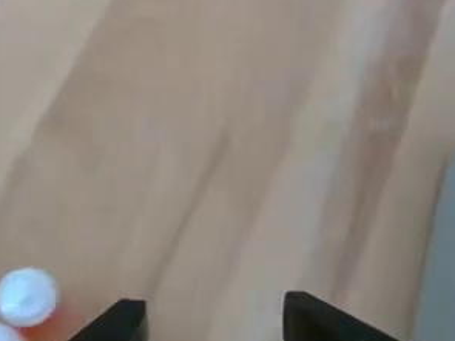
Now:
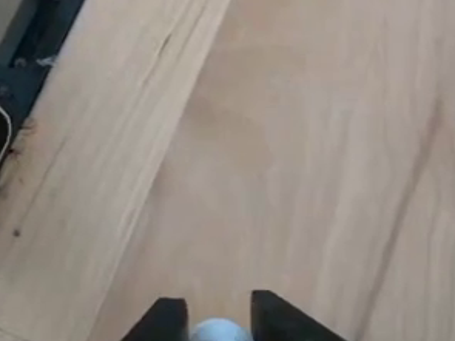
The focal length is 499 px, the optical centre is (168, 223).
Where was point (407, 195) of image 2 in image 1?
[196, 195]
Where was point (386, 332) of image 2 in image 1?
[170, 288]
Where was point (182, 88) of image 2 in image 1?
[43, 100]
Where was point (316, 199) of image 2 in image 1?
[133, 192]
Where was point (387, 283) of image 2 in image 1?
[175, 255]
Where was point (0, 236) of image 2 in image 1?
out of view
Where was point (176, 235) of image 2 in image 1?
[27, 209]
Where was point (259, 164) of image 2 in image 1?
[95, 163]
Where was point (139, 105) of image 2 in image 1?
[8, 109]
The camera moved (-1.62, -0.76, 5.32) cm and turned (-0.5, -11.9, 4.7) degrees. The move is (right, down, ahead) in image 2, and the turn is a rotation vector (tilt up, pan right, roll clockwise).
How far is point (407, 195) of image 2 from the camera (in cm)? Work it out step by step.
Match in image 1: (196, 195)
Lens distortion: small
With the camera's turn undone = (196, 195) rotated by (0.5, 11.9, -4.7) degrees = (300, 183)
Shift in x = 300 - 407 = -107 px
Pixels from centre = 300 - 168 = 132 px
Depth = (focal length * move right - pixels from centre * move ahead) / shift = (499 * (-1.62) - 132 * 5.32) / (-107) = (-808.38 - 702.24) / (-107) = -1510.62 / (-107) = 14.1 cm
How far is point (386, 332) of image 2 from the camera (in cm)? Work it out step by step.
Match in image 1: (170, 288)
Lens distortion: small
With the camera's turn undone = (170, 288) rotated by (0.5, 11.9, -4.7) degrees = (280, 280)
Shift in x = 280 - 386 = -106 px
Pixels from centre = 280 - 168 = 112 px
Depth = (focal length * move right - pixels from centre * move ahead) / shift = (499 * (-1.62) - 112 * 5.32) / (-106) = (-808.38 - 595.84) / (-106) = -1404.22 / (-106) = 13.2 cm
